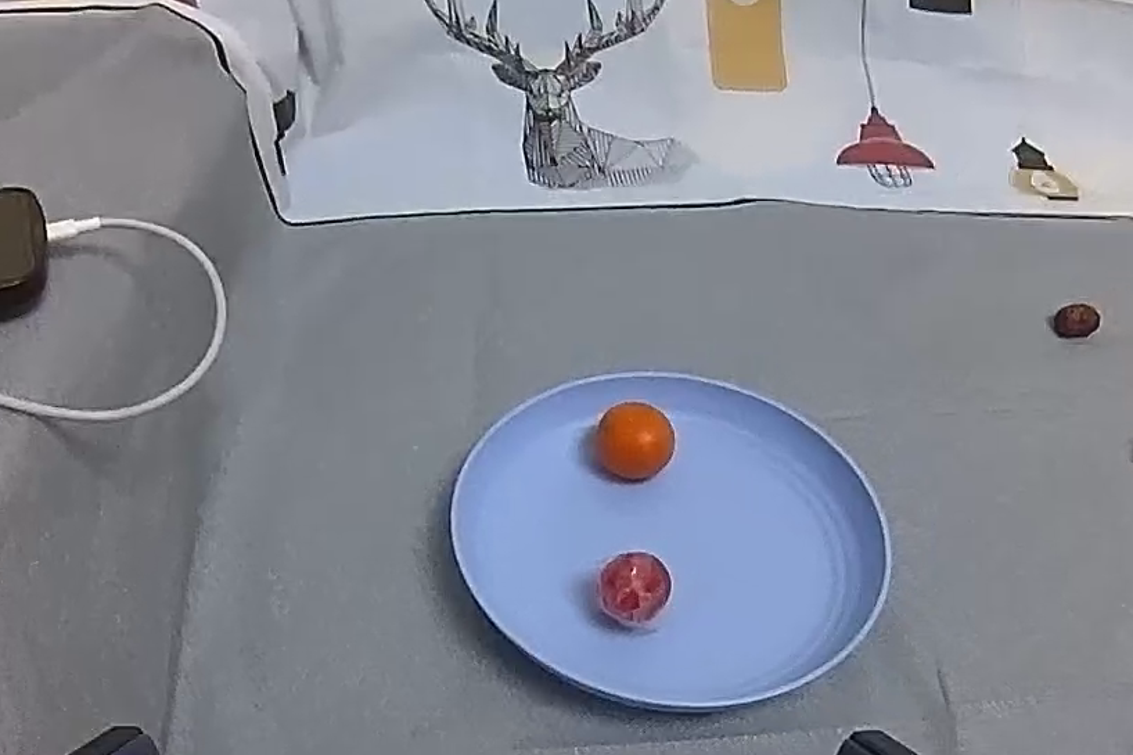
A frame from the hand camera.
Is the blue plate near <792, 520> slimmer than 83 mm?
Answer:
no
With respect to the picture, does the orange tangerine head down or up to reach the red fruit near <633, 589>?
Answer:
down
